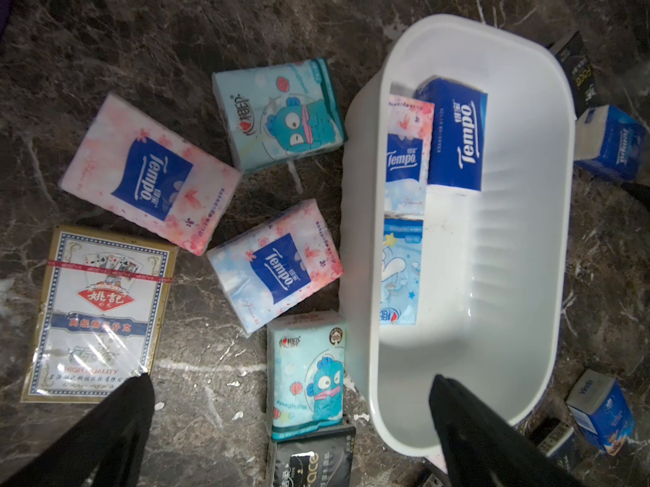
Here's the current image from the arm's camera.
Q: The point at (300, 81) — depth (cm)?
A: About 16.2 centimetres
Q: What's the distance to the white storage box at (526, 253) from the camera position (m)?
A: About 0.237 metres
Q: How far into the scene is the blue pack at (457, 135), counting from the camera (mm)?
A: About 207 millimetres
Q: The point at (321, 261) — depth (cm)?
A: About 17.6 centimetres
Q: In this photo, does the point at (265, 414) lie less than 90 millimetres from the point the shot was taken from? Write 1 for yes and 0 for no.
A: 0
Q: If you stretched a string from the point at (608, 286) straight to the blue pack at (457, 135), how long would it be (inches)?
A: About 13.0 inches
